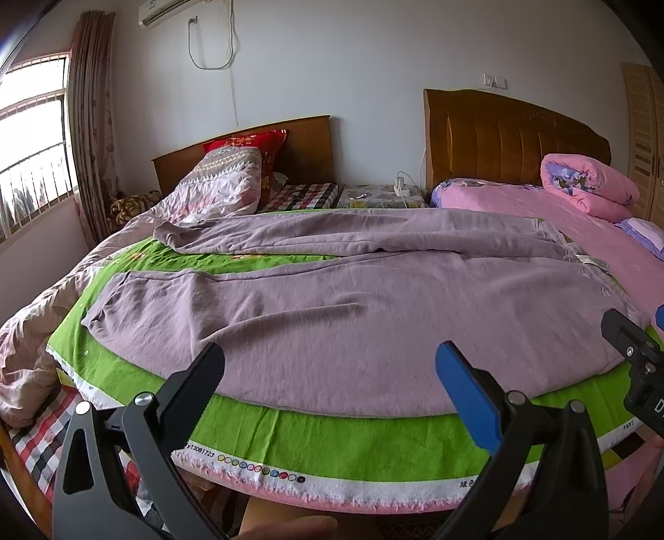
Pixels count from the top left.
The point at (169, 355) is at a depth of 27.4 centimeters.
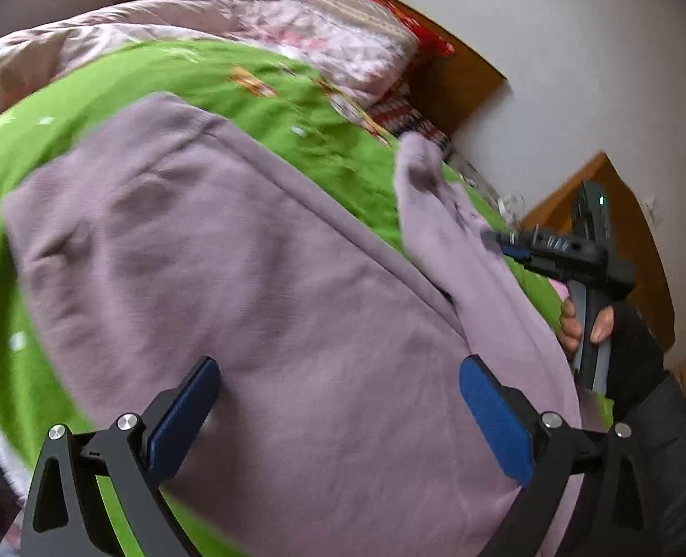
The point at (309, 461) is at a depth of 11.2 centimeters.
